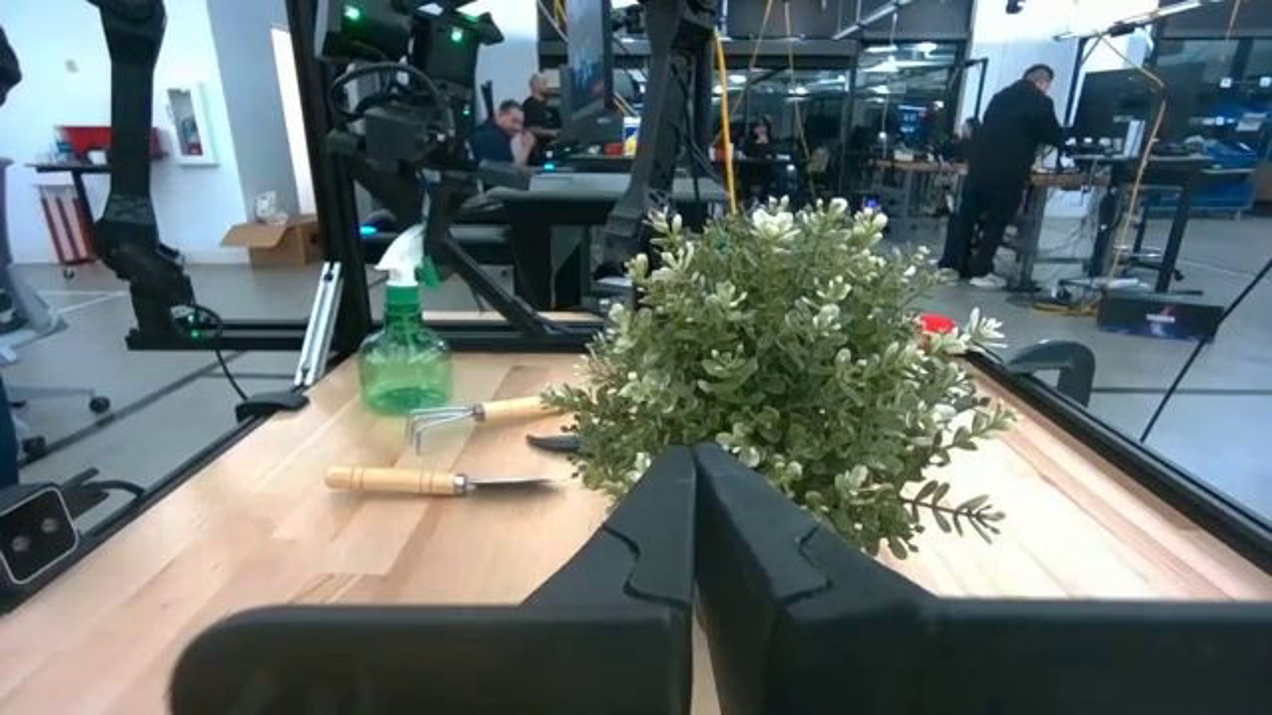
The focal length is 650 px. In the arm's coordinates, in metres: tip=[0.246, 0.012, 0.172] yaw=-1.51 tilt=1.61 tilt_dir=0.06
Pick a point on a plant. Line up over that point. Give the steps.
Plant: pixel (770, 356)
Spot straight below the gripper: below the image
Offset right in the image ≈ 0.042 m
Offset up in the image ≈ 0.134 m
Image right, in the arm's axes = (cos(yaw), sin(yaw)) = (cos(-1.51), sin(-1.51)) = (0.061, -0.998)
Image up, in the arm's axes = (-sin(yaw), cos(yaw)) = (0.998, 0.061)
Move = offset right × image right + offset up × image up = 0.042 × (0.061, -0.998) + 0.134 × (0.998, 0.061) = (0.136, -0.034) m
Target = tip + move = (0.246, 0.012) + (0.136, -0.034) = (0.382, -0.022) m
Length of the move = √(0.136² + (-0.034)²) = 0.140 m
Lined up before moving (within 0.02 m)? 0.140 ≥ 0.02, so no
